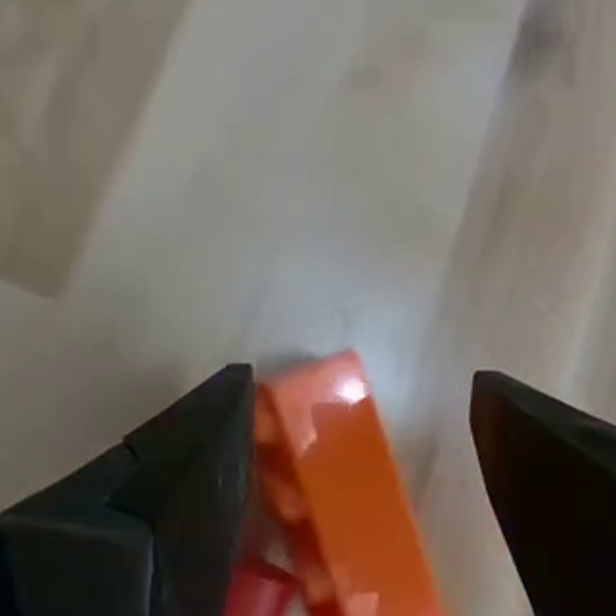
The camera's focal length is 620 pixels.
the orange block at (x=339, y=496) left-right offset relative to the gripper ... 0.005m left.
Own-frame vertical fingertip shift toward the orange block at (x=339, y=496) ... Down.
